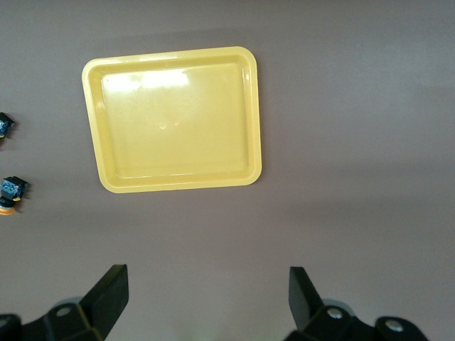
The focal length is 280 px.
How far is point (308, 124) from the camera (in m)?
0.558
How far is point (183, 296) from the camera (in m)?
0.652
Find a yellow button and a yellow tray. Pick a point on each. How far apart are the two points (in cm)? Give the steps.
Yellow button: pixel (11, 194), depth ≈ 58.0 cm
Yellow tray: pixel (174, 118), depth ≈ 56.4 cm
Offset across the image ≈ 38.6 cm
Depth offset = 58.0 - 56.4 = 1.6 cm
Distance = √(offset across the image² + depth offset²) = √(38.6² + 1.6²) = 38.6 cm
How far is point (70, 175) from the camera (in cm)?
59.8
